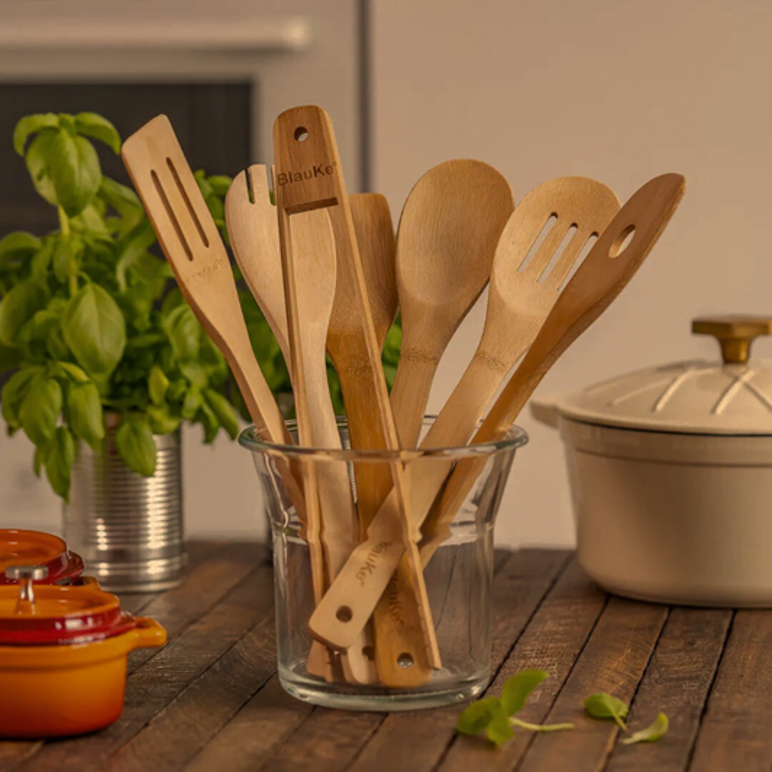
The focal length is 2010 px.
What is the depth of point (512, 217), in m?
1.053
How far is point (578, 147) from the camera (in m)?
1.716
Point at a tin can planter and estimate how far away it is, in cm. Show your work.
Position in the image: (128, 516)
Edge pixels: (112, 416), (141, 591)
Size in the image = sqrt((141 - 112)^2 + (591 - 416)^2) = 177 px
Real size: about 11.2 cm
Distance from the camera = focal length * real size / size in the image = 2010 * 11.2 / 177 = 127.2 cm
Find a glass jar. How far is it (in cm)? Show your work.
Position in the image: (439, 556)
Edge pixels: (384, 452), (387, 710)
Size in the image = sqrt((387 - 384)^2 + (710 - 452)^2) = 258 px
Real size: about 13.4 cm
Distance from the camera = focal length * real size / size in the image = 2010 * 13.4 / 258 = 104.4 cm
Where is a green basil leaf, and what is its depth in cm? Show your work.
Position in the image: (94, 330)
Edge pixels: (87, 284), (105, 377)
Size in the image = sqrt((105 - 87)^2 + (377 - 284)^2) = 95 px
Real size: about 5.7 cm
Distance from the camera = focal length * real size / size in the image = 2010 * 5.7 / 95 = 120.6 cm
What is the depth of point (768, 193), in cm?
170.0
